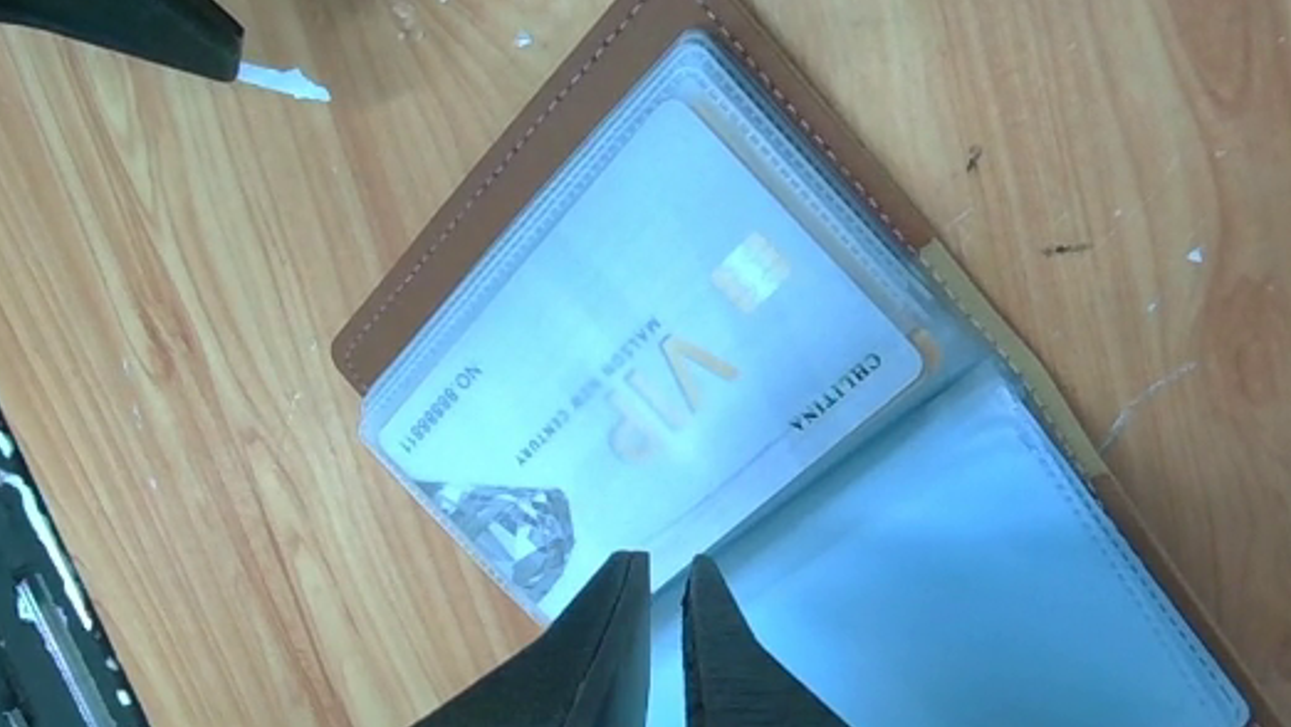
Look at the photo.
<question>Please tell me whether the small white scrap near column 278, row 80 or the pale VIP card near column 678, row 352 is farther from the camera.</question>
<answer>small white scrap</answer>
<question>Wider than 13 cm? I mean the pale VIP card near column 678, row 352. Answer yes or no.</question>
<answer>no</answer>
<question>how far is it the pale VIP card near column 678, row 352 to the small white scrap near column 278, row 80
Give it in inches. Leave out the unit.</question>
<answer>3.7</answer>
